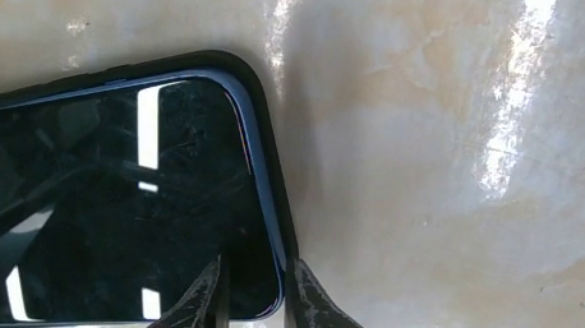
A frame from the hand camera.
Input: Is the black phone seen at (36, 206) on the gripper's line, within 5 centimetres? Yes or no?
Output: No
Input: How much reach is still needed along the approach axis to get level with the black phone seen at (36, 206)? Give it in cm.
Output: 2.4 centimetres
